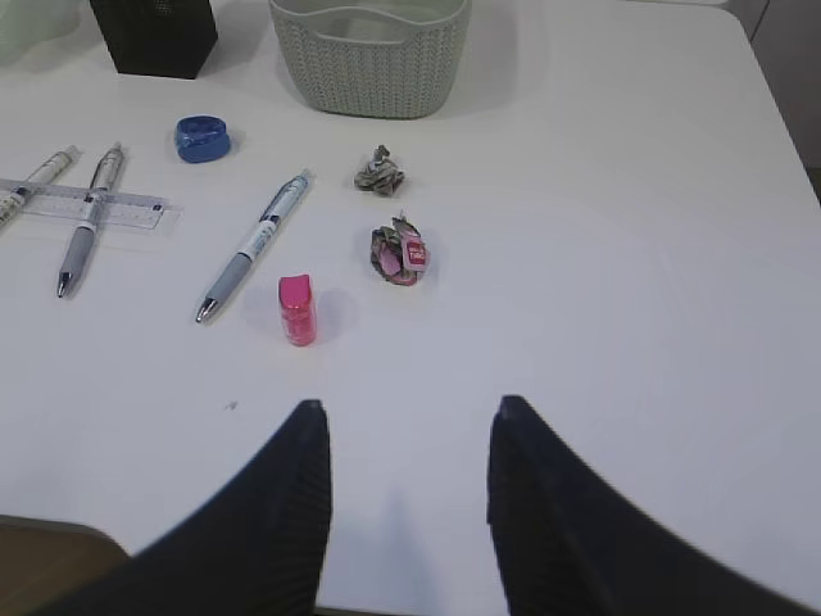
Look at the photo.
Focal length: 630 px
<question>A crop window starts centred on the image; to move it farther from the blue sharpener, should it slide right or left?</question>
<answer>right</answer>
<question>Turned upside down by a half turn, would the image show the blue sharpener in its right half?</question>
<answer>yes</answer>
